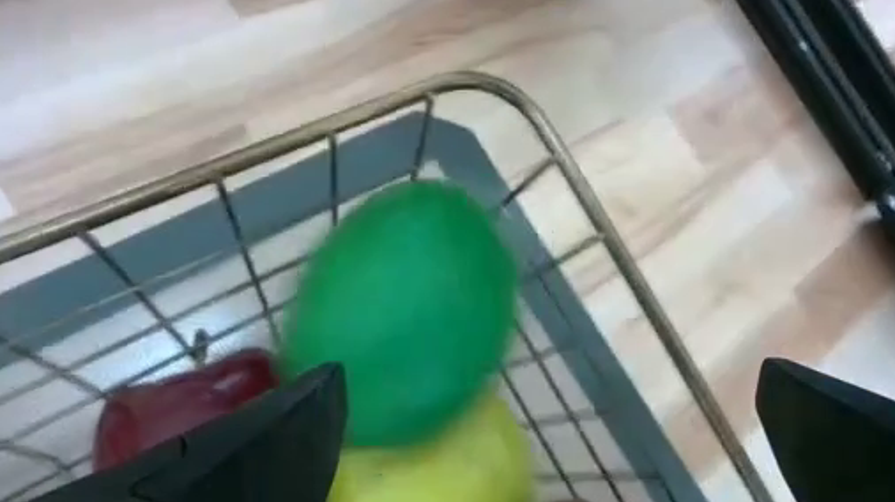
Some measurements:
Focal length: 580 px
Q: How far does the hand have to reach forward to get level with the blurred green fruit seen at (405, 310)? Roughly is fine.
A: 41 mm
Q: Left or right of the claw is the blurred green fruit seen at (405, 310)?
A: Left
